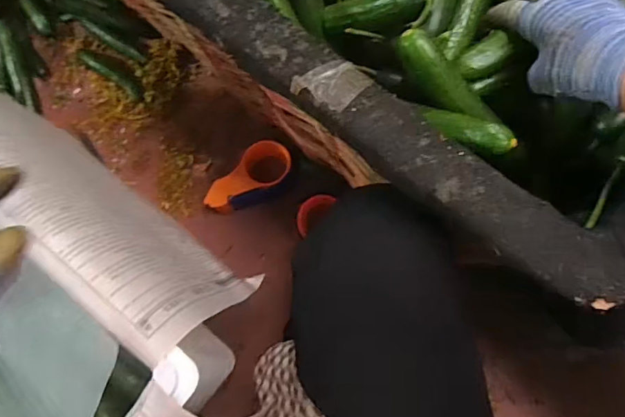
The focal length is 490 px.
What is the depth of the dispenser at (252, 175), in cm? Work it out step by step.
Endpoints: (281, 144), (214, 211)
Physical size ≈ 15.9 cm
Size in pixels = √((281 − 214)² + (211 − 144)²) = 95 px
Distance from the camera = focal length × physical size ÷ size in pixels = 490 × 15.9 ÷ 95 = 82.0 cm
